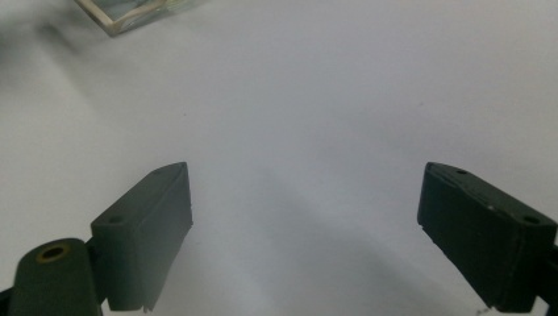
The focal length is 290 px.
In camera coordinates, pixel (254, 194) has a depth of 15.7 cm.
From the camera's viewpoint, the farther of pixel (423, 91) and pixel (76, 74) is pixel (76, 74).
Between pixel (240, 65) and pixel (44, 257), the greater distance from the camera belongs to pixel (240, 65).
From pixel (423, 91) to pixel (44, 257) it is 20.0 cm.
